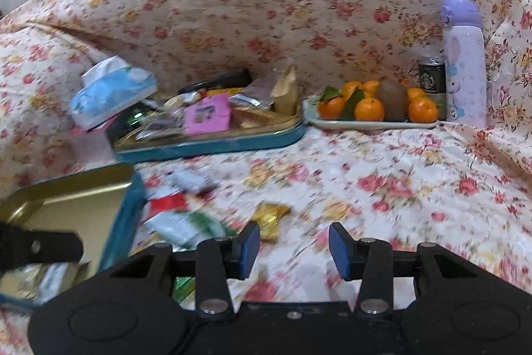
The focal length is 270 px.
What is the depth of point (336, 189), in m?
0.269
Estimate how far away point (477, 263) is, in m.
0.165
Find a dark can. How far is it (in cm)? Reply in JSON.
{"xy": [432, 74], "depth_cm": 37.3}
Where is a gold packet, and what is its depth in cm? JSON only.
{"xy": [268, 214], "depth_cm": 22.7}
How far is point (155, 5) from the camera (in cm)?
37.1
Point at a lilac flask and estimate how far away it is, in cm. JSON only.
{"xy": [465, 63], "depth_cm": 30.5}
